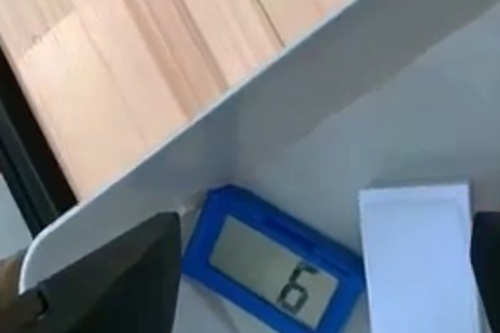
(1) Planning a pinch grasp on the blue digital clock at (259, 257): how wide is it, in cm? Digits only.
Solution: 3.8
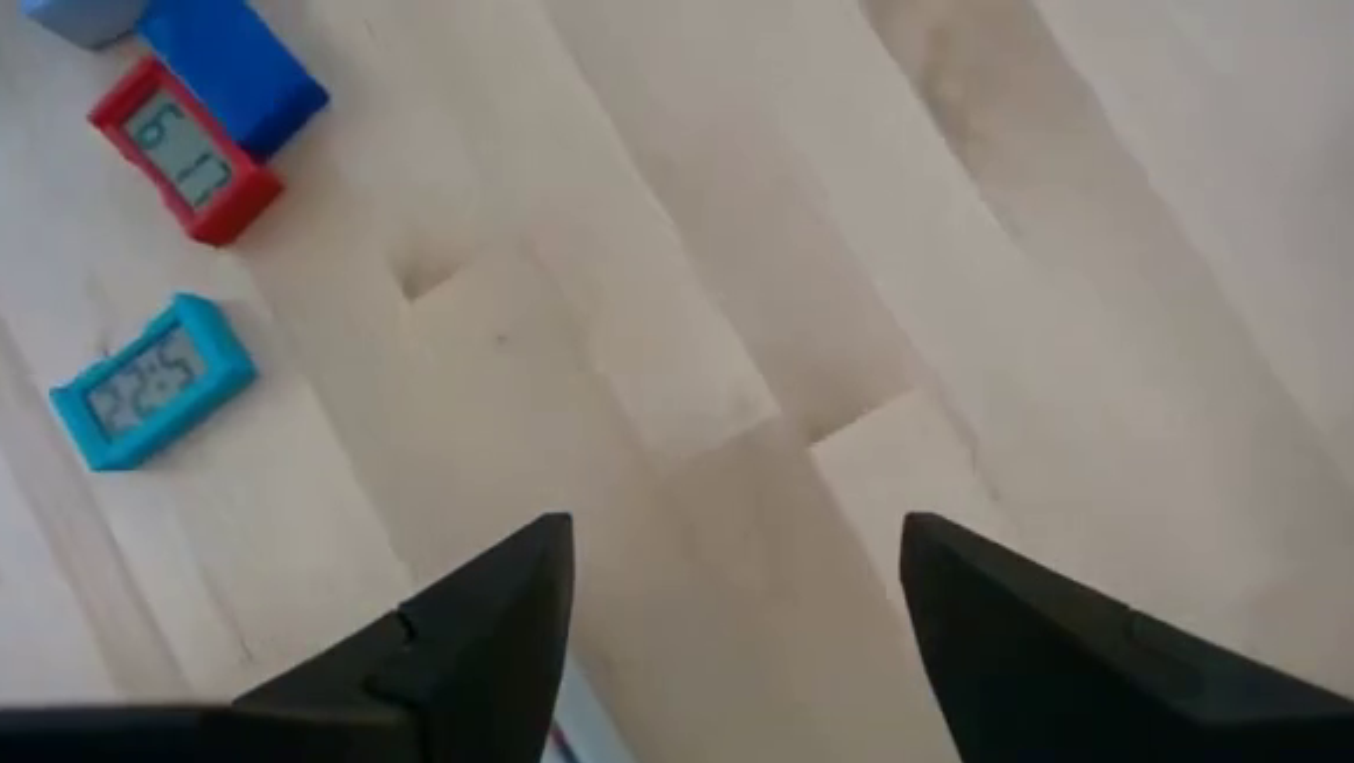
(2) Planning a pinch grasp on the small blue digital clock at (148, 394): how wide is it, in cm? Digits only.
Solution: 3.5
